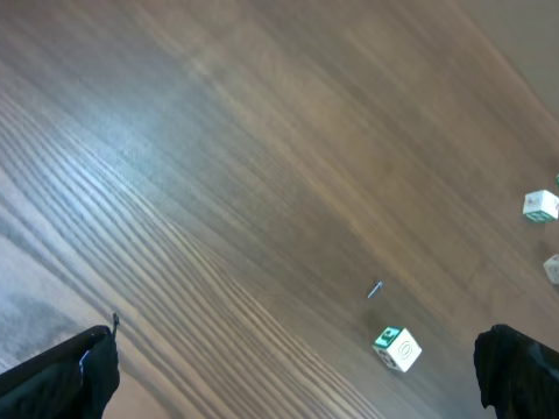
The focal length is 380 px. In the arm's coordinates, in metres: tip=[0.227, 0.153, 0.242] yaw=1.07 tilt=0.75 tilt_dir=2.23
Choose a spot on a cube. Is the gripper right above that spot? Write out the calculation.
Cube: pixel (397, 348)
Going straight down, the gripper lands at: (198, 307)
Error right in the image ≈ 0.186 m
Error up in the image ≈ -0.040 m
Image right, in the arm's axes = (cos(yaw), sin(yaw)) = (cos(1.07), sin(1.07)) = (0.480, 0.877)
Image up, in the arm's axes = (-sin(yaw), cos(yaw)) = (-0.877, 0.480)
Move = error right * image right + error up * image up = 0.186 * (0.480, 0.877) + (-0.040) * (-0.877, 0.480) = (0.124, 0.144) m
New position = tip + move = (0.227, 0.153) + (0.124, 0.144) = (0.351, 0.297) m
Length of the move = sqrt(0.124^2 + 0.144^2) = 0.190 m
Lined up (within 0.02 m)? 0.190 >= 0.02, so no
